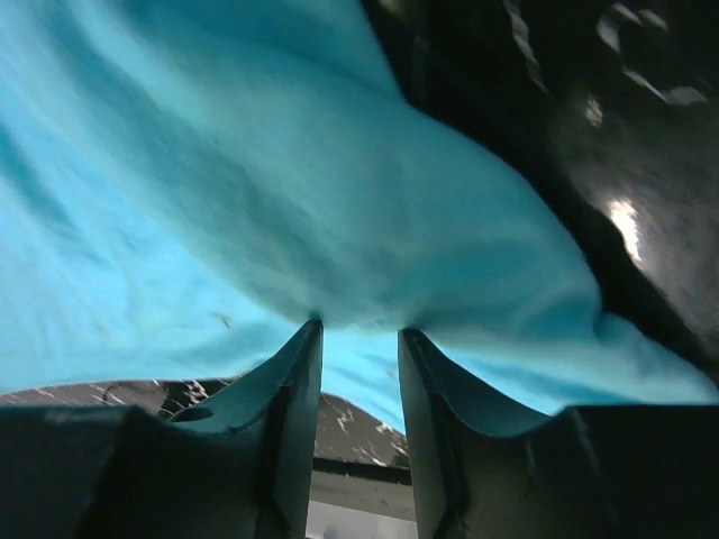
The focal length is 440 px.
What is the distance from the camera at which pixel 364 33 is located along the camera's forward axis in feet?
0.28

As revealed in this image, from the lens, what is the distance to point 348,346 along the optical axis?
16.8 cm

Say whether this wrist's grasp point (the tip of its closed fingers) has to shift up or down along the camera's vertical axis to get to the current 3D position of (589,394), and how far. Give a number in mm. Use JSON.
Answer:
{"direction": "down", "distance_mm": 19}

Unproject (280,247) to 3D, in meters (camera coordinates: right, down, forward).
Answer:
(-0.026, -0.008, 0.135)

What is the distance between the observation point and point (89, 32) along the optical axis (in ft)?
0.33

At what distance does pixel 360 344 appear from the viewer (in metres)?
0.17

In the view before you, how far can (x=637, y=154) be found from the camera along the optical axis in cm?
9.2

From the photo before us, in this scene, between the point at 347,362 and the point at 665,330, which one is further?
the point at 347,362

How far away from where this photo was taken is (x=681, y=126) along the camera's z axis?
0.09 meters

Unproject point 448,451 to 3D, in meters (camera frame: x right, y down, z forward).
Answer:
(0.013, 0.026, 0.065)

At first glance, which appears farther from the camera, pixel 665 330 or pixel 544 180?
pixel 665 330

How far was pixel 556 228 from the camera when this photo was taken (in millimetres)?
106

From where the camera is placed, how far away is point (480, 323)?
0.13m

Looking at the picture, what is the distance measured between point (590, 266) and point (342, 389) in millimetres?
114

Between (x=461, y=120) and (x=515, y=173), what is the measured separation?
0.02m

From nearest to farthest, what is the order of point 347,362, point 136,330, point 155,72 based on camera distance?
point 155,72 < point 347,362 < point 136,330

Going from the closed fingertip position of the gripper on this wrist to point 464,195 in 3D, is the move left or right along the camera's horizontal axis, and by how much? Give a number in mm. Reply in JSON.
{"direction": "right", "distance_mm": 25}

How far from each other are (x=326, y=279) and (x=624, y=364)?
0.09 m

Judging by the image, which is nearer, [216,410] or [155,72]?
[216,410]

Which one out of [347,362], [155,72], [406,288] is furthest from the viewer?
[347,362]

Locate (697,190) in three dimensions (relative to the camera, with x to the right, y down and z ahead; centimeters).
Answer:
(7.2, -1.8, 9.4)

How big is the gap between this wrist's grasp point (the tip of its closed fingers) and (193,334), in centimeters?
10.6

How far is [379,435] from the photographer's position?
0.28 meters

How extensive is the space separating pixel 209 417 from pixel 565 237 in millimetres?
89

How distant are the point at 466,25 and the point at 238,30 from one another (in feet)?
0.15

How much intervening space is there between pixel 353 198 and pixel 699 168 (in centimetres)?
7.5

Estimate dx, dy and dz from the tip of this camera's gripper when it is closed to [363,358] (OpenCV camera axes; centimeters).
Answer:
(0.2, 1.4, 2.5)
